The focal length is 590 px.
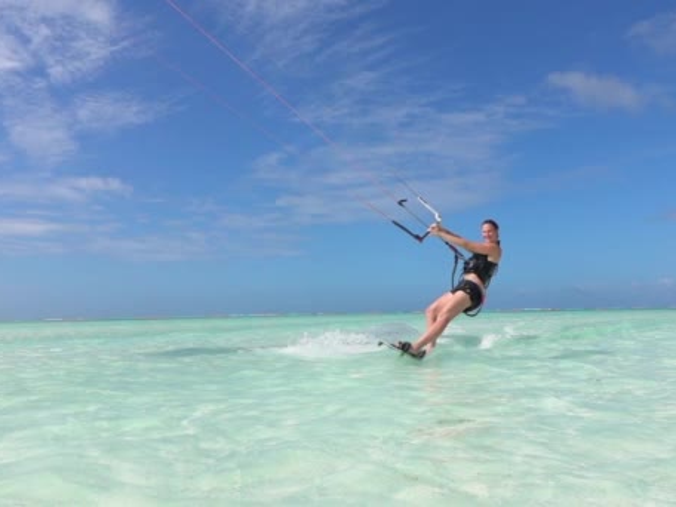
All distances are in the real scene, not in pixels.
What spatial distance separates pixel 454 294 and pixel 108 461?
6742 millimetres

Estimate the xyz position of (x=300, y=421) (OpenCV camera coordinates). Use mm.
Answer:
(-316, 1424, 4997)

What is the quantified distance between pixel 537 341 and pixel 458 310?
4321 mm

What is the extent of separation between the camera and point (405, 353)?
9.42 m

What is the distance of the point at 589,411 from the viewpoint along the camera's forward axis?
5.06 metres

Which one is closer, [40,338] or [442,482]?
[442,482]

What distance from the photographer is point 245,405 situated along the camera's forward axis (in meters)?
5.88

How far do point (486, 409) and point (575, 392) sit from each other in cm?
141

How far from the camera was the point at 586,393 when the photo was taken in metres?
5.91

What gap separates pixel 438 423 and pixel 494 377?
8.90 ft

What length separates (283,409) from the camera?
555 cm

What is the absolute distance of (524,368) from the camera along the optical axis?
802cm

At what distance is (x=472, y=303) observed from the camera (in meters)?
9.72

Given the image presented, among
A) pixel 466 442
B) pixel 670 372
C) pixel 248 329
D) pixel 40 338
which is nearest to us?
pixel 466 442

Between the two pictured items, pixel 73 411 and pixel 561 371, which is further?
pixel 561 371

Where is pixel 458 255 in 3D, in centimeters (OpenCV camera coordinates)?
(212, 5, 1022)

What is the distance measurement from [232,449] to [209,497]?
951 mm

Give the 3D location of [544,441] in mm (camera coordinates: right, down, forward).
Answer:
(1476, 1341, 4126)

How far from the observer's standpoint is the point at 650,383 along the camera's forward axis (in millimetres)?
6484

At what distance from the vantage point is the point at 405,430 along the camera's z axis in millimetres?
4512

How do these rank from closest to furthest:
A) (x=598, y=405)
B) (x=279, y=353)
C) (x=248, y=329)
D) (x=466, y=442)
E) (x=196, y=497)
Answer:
(x=196, y=497) < (x=466, y=442) < (x=598, y=405) < (x=279, y=353) < (x=248, y=329)

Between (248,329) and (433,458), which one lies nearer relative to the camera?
(433,458)

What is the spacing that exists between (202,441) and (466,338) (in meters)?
9.58
